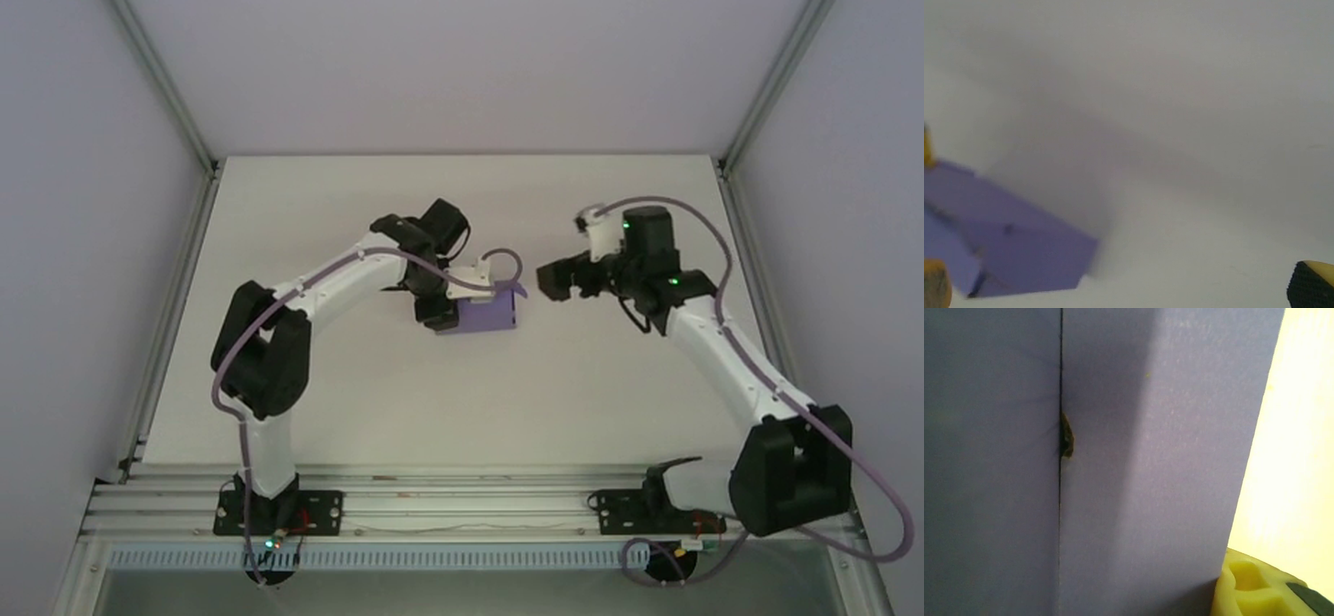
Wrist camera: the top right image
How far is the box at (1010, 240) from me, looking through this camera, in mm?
178 mm
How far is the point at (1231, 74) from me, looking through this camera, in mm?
328 mm
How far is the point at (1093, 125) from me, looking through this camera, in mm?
338 mm
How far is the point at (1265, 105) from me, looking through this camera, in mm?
308 mm
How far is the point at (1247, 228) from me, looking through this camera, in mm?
270 mm
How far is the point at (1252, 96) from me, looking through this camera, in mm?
314 mm
